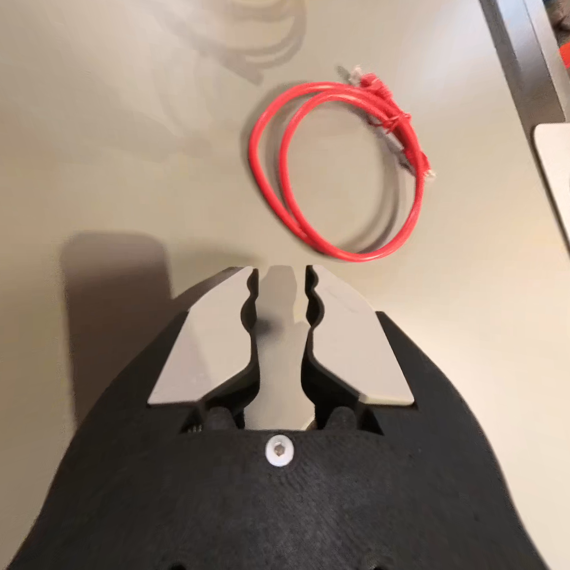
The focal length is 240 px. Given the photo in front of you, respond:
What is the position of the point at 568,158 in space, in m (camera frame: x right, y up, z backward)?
(0.391, 0.175, -0.330)

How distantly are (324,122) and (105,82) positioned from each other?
0.148m

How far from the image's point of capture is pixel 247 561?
0.122ft

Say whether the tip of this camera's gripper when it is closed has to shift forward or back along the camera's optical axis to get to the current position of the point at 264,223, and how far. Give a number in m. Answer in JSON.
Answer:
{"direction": "forward", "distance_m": 0.020}

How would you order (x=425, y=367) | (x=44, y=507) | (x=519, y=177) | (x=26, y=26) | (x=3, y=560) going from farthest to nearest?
(x=519, y=177) → (x=26, y=26) → (x=3, y=560) → (x=425, y=367) → (x=44, y=507)

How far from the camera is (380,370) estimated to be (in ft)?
0.233

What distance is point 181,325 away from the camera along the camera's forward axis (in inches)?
3.44

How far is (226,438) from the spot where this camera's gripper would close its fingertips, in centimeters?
10.2

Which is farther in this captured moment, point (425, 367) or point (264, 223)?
point (264, 223)

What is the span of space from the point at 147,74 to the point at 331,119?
0.133m

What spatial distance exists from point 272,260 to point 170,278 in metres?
0.065

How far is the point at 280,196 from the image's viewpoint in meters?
0.172

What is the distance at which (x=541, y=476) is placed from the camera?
0.225m

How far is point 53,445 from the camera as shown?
0.365 ft

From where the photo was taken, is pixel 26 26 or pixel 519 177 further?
pixel 519 177

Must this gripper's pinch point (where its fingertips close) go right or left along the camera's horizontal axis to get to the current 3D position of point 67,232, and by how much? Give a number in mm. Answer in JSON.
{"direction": "left", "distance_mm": 112}

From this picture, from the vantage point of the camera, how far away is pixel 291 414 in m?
0.152

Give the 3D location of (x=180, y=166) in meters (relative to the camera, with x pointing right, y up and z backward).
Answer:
(-0.065, 0.074, -0.149)

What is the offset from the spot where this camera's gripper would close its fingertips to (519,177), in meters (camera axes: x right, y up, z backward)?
(0.283, 0.121, -0.142)

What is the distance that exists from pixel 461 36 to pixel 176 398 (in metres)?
0.458

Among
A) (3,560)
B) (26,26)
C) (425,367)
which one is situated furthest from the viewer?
(26,26)

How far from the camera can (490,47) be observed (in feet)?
0.998

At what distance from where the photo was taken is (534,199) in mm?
292

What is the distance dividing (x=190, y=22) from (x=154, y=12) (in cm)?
2.2

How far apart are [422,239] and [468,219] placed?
7.2cm

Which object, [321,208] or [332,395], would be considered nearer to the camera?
[332,395]

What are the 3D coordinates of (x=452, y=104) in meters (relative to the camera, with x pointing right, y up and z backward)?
(0.181, 0.195, -0.259)
